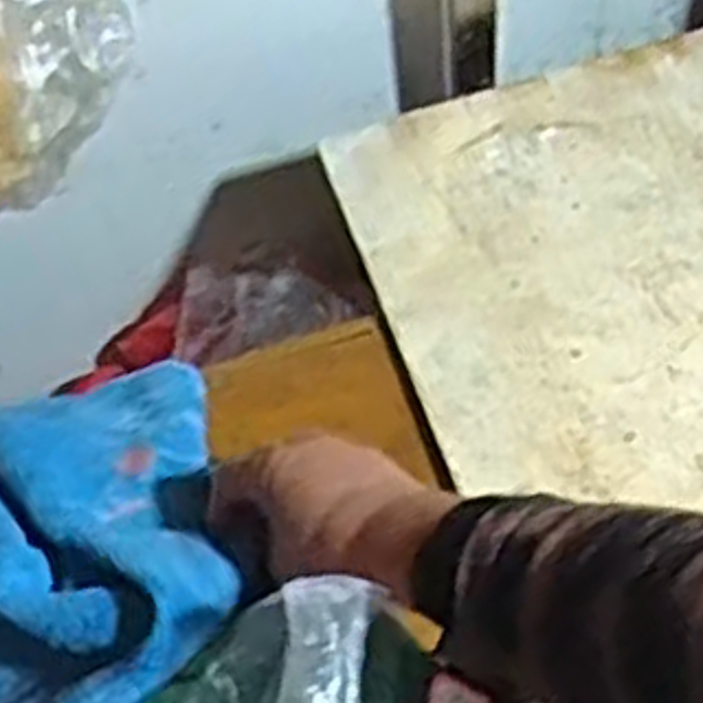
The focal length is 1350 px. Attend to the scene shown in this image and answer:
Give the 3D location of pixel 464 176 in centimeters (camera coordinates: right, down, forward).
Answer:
(7.0, -10.7, 83.6)

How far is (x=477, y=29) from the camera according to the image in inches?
34.54

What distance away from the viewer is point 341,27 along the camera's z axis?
0.92 m

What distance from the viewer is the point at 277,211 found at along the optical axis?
102.4 centimetres

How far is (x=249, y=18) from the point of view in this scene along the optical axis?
892 mm

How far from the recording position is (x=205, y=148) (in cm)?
97.5

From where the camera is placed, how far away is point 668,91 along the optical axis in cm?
85.9

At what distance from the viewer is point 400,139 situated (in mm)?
858

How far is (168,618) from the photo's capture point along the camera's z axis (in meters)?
0.59

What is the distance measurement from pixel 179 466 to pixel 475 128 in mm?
297

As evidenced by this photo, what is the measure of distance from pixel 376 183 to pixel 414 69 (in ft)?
0.48

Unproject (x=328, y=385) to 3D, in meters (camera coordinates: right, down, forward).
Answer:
(-0.012, 0.020, 0.772)

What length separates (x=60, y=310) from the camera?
1108 mm

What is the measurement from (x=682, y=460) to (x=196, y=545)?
260mm

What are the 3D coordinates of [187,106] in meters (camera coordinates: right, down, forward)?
(-0.107, -0.163, 0.938)

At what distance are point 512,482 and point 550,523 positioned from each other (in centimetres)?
24.5
